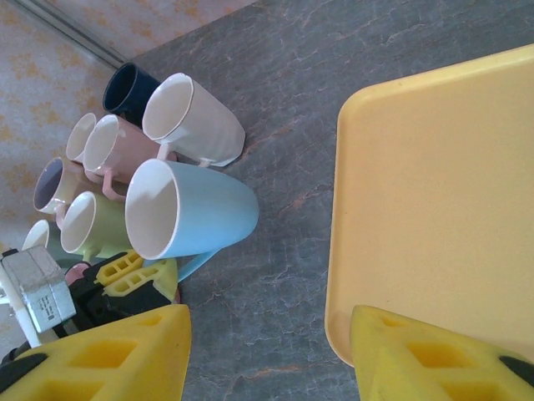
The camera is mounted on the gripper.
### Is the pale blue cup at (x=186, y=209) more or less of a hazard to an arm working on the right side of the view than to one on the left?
Less

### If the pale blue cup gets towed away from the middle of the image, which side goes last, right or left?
Right

